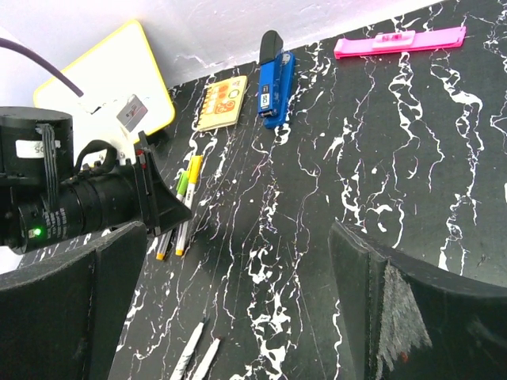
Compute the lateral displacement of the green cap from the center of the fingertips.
3.8 in to the left
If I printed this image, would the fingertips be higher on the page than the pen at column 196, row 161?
no
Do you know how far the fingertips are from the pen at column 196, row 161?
13.9 in
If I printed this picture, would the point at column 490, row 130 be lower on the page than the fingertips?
no
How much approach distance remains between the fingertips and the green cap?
9.6 in
